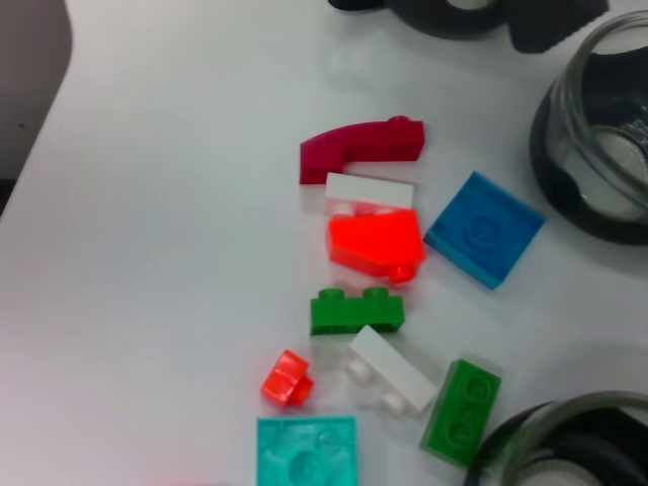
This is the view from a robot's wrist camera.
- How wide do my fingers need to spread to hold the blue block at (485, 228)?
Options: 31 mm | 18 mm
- 31 mm
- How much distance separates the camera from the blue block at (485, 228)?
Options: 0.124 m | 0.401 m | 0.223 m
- 0.223 m
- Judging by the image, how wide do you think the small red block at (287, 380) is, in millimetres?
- 14 mm.
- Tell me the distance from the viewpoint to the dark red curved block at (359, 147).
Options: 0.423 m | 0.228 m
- 0.228 m
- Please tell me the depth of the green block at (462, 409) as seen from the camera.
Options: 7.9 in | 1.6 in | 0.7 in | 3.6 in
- 7.9 in
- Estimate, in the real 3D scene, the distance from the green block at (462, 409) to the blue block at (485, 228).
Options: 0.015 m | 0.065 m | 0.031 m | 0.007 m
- 0.065 m
